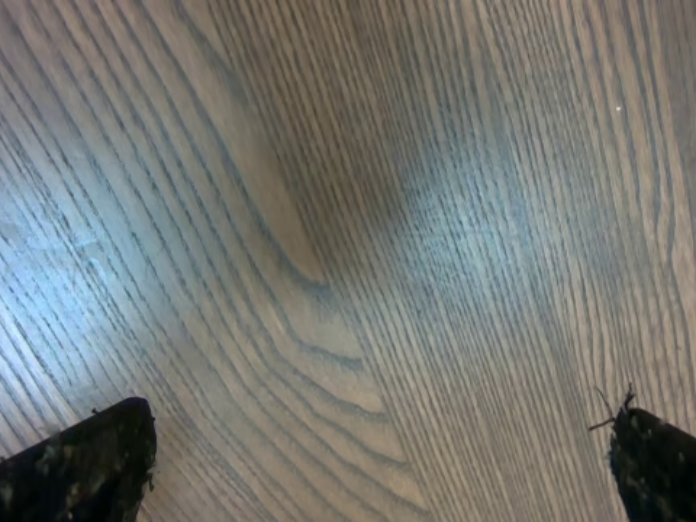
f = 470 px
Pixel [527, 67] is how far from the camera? 18 centimetres
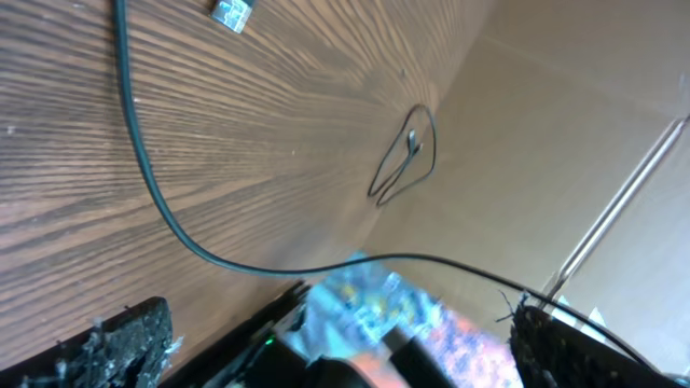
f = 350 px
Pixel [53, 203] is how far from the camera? 14 centimetres
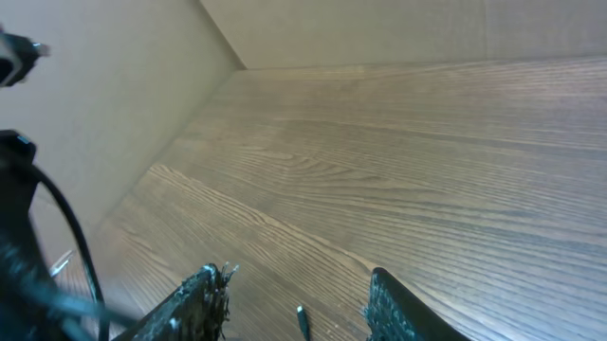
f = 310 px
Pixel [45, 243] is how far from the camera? 74 centimetres
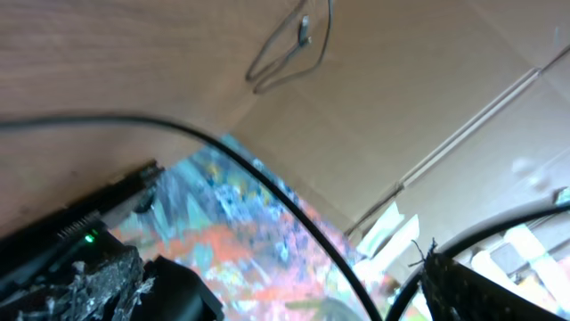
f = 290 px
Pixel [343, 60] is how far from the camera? 70 centimetres
